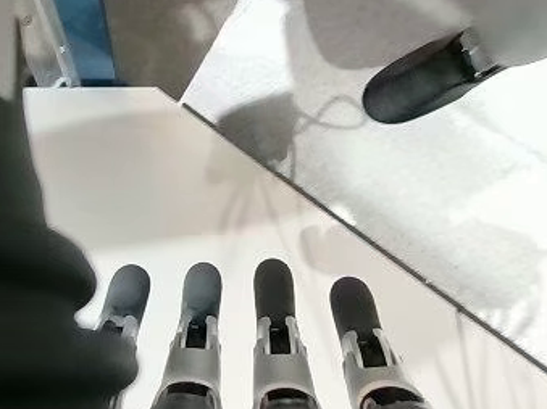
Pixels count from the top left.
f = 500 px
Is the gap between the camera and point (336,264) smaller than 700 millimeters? Yep
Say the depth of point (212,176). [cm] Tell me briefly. The camera sees point (212,176) at a depth of 43.8 centimeters.
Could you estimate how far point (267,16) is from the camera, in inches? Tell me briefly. The camera is separated from point (267,16) by 24.2 inches.
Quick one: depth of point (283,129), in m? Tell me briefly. The range from the camera to point (283,129) is 0.639 meters.
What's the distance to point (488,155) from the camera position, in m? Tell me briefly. The depth of point (488,155) is 0.593 meters.
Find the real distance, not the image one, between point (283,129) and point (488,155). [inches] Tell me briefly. Measured point to point, point (283,129) and point (488,155) are 9.1 inches apart.
